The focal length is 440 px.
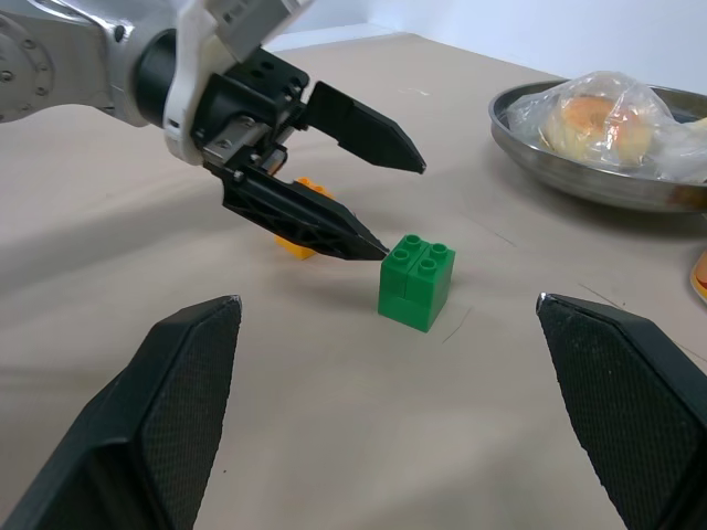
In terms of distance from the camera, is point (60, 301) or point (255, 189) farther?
point (60, 301)

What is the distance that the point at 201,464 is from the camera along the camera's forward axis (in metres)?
0.07

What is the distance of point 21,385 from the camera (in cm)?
20.6

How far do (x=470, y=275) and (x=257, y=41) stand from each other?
17.5 centimetres

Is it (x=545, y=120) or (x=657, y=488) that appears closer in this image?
(x=657, y=488)

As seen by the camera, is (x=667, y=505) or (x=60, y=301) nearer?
(x=667, y=505)

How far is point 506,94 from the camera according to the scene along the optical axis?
1.295 feet

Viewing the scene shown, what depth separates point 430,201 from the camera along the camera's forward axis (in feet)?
1.10

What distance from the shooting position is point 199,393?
0.07 m

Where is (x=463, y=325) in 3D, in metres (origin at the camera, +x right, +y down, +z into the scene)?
(0.063, 0.033, 0.238)

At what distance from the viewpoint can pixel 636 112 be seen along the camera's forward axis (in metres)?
0.32

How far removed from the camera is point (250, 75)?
203mm

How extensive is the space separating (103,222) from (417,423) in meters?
0.26

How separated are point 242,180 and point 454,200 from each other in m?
0.19

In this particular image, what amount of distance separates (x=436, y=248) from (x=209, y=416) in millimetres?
175

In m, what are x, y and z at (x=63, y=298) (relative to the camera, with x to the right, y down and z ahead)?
(-0.165, 0.020, 0.250)

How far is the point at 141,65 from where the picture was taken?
196 mm

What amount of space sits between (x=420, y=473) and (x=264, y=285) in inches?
5.39

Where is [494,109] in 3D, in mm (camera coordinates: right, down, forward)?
(126, -133, 372)

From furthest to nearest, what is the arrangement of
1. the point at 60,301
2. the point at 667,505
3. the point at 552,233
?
1. the point at 552,233
2. the point at 60,301
3. the point at 667,505

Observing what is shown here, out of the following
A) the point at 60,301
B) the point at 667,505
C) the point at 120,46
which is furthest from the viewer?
the point at 60,301

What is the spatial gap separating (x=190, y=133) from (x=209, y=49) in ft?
0.12

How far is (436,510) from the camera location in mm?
160
